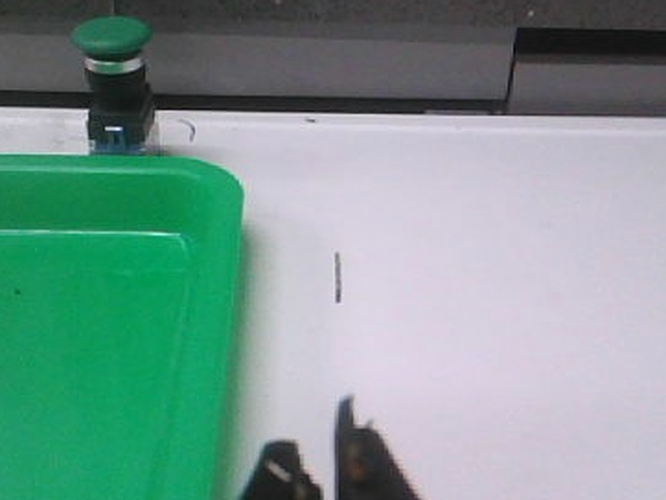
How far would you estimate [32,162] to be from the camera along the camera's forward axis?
0.413 metres

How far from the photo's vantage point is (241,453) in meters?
0.313

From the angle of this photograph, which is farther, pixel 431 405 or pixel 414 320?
pixel 414 320

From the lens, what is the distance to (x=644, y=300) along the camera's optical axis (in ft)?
1.294

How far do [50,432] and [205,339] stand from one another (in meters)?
0.062

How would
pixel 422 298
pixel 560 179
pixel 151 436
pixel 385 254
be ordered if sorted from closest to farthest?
1. pixel 151 436
2. pixel 422 298
3. pixel 385 254
4. pixel 560 179

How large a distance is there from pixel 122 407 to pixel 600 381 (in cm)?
18.0

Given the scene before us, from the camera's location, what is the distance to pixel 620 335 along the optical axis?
37.4 cm

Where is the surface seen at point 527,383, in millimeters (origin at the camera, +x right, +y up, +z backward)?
(74, -51, -348)

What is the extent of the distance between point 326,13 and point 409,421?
260 mm

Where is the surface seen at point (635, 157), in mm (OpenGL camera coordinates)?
(165, 51, -502)

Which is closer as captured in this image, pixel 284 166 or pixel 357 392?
pixel 357 392

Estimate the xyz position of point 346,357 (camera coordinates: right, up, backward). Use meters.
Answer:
(0.005, -0.043, -0.358)

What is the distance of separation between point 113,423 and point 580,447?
16.5cm

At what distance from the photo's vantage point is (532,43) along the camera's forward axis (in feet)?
1.723

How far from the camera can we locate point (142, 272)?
398 millimetres

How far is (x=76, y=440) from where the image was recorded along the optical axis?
31.2 cm

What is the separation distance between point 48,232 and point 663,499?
11.09 inches

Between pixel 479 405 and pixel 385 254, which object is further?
pixel 385 254

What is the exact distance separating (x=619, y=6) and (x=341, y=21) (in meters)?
0.151

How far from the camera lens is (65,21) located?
50.3 cm

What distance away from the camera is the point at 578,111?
55.1cm

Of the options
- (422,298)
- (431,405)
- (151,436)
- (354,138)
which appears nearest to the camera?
(151,436)
